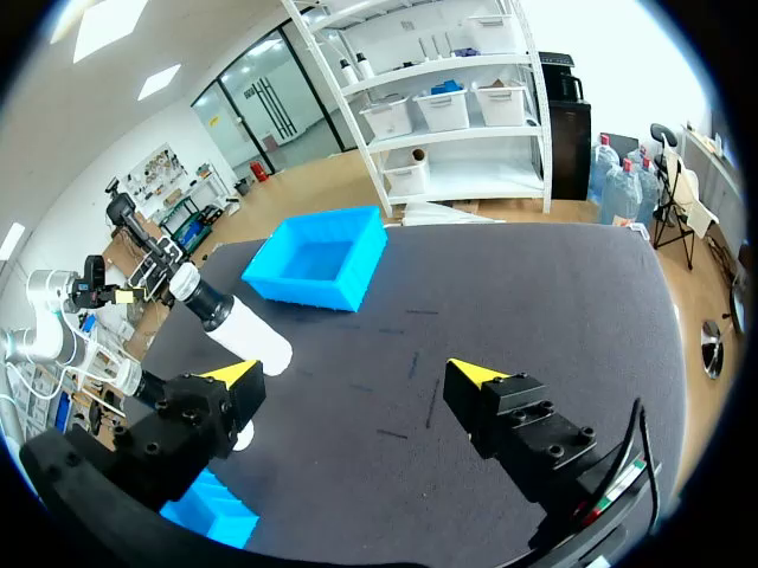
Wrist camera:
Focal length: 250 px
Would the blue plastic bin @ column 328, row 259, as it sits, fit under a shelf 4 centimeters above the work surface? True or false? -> False.
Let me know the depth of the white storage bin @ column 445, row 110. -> 100.9 centimeters, roughly.
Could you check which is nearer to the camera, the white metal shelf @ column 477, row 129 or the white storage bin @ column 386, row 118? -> I'd say the white metal shelf.
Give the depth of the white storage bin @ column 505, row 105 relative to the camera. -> 85.8 centimeters, roughly.
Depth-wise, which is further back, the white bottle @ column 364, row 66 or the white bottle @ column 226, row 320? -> The white bottle @ column 364, row 66 is the farther one.
